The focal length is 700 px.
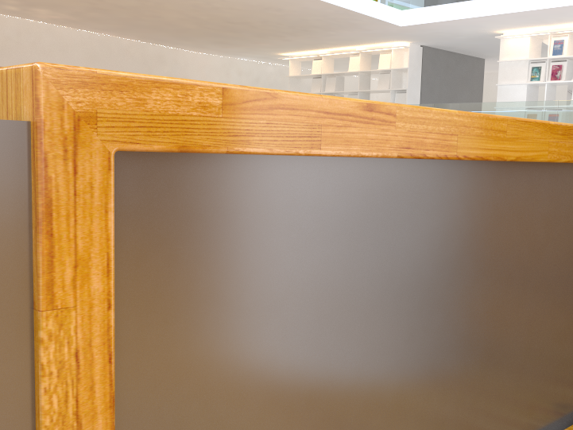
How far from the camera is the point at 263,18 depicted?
10270 millimetres

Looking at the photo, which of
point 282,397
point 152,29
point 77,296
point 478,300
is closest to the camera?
point 77,296

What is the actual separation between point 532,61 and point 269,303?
10.0 metres

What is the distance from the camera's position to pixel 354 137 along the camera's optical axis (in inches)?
23.5

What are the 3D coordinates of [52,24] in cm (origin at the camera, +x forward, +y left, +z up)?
(1163, 372, 305)

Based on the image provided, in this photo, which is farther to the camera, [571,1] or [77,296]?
[571,1]

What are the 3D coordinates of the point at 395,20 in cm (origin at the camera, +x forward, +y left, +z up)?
(980, -152, 271)

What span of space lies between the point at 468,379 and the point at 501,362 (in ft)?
0.23

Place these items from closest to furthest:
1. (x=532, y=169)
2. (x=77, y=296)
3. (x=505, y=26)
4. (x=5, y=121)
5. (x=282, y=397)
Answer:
(x=5, y=121), (x=77, y=296), (x=282, y=397), (x=532, y=169), (x=505, y=26)

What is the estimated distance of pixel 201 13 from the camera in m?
10.4

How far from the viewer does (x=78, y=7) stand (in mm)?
10497

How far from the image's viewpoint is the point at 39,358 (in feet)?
1.41

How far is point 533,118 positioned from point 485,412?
2.99 m

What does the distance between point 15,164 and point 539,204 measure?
63 cm

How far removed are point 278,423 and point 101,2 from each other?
34.2 ft

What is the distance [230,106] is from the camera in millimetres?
507

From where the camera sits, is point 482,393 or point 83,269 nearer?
point 83,269

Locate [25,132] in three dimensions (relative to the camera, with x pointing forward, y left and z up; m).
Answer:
(0.42, 0.15, 0.05)

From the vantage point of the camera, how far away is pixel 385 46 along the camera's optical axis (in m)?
11.8

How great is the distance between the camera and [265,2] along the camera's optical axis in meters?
9.37

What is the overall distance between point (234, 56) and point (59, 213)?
1391 cm

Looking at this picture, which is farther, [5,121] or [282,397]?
[282,397]

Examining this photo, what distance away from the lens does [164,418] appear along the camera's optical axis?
50 centimetres
